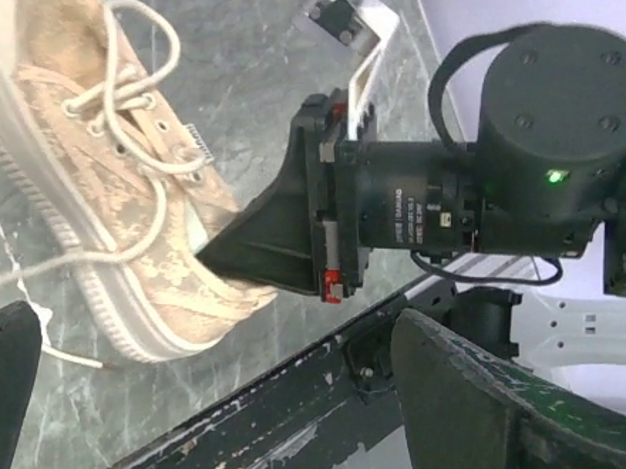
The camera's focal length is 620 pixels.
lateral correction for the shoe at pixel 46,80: Left.
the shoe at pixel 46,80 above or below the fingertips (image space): Above.
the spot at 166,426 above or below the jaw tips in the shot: Below.
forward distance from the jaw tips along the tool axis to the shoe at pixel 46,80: 15 centimeters.
